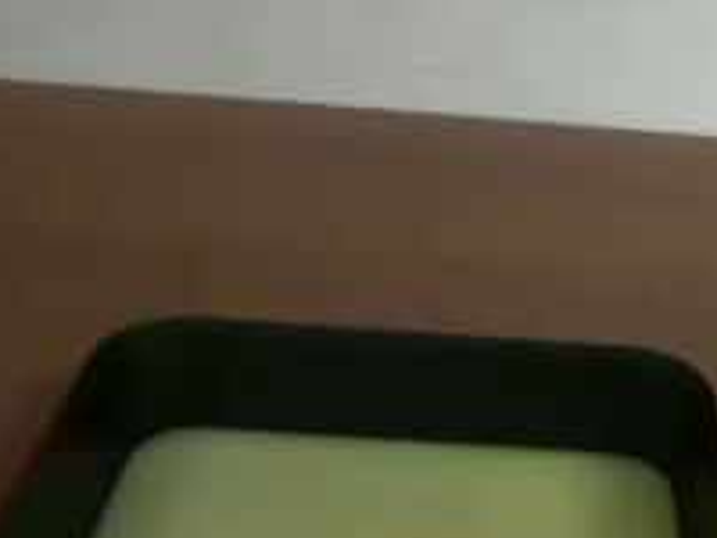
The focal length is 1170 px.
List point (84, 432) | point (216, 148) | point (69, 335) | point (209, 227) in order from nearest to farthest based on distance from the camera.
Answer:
point (84, 432) → point (69, 335) → point (209, 227) → point (216, 148)

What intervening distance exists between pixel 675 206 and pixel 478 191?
0.094m

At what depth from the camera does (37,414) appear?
40.5 centimetres

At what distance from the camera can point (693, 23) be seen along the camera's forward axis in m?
0.580

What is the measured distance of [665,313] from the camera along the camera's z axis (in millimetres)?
458

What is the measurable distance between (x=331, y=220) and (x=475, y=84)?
0.139 meters

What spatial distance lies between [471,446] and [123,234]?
0.201 meters

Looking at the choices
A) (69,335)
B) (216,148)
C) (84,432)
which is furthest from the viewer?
(216,148)

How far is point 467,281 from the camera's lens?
1.570 ft

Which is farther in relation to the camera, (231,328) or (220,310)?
(220,310)

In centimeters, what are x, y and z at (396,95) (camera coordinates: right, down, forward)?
(2.2, -9.2, 62.6)

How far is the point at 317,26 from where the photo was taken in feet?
2.015

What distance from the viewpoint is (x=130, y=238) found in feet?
1.675

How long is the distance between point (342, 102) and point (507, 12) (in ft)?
0.333

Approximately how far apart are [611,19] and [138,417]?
1.090 feet

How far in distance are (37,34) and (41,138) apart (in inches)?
3.05

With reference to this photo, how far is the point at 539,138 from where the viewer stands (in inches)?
23.78

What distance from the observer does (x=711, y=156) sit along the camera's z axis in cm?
58.5

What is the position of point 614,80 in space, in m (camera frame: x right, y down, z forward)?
(0.136, -0.099, 0.603)

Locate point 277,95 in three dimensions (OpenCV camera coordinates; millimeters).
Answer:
(-40, -92, 638)

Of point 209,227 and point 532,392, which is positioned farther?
point 209,227

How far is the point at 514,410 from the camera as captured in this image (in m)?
0.373

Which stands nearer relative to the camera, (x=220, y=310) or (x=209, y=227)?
(x=220, y=310)
